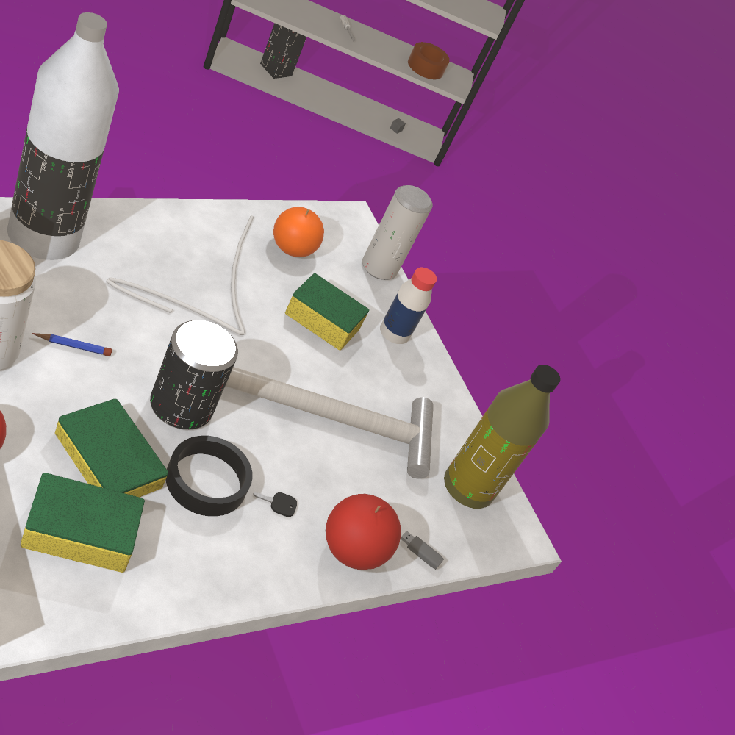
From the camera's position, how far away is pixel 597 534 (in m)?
2.73

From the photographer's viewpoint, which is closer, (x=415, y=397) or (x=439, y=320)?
(x=415, y=397)

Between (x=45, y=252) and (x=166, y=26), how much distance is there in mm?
2275

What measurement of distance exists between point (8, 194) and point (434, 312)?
1098mm

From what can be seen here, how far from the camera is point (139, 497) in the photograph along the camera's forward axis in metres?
1.19

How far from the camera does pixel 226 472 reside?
1299 mm

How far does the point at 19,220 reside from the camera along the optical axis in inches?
54.52

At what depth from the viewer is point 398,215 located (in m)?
1.54

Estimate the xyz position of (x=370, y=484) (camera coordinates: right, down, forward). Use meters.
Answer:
(0.004, 0.137, 1.364)

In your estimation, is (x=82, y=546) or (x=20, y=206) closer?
(x=82, y=546)

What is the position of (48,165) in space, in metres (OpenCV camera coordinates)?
(-0.358, -0.227, 1.314)

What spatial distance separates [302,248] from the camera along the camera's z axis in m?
1.55

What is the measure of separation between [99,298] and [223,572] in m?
0.39

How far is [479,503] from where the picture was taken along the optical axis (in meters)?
1.39

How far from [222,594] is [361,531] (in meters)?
0.16

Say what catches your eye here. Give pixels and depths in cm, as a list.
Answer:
- plug (422, 550): 131.3 cm
- bottle (501, 439): 131.3 cm

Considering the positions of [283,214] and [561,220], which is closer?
[283,214]

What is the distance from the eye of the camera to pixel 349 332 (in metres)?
1.47
